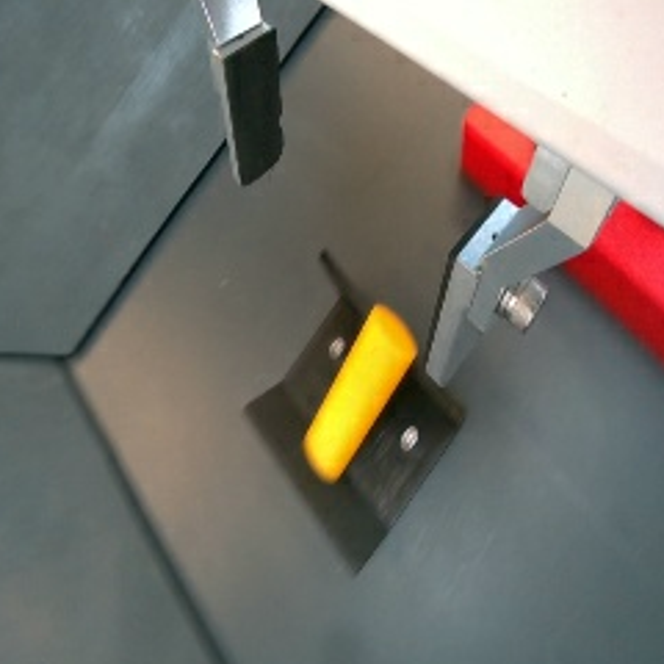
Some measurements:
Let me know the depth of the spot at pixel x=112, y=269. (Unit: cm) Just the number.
39.9
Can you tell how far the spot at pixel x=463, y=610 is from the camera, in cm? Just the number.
29.7
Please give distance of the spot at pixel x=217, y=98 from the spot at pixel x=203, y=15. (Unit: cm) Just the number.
28.4
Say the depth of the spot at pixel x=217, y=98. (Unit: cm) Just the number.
39.4
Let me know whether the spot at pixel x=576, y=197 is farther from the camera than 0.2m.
No.
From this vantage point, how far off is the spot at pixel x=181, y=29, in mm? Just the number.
373
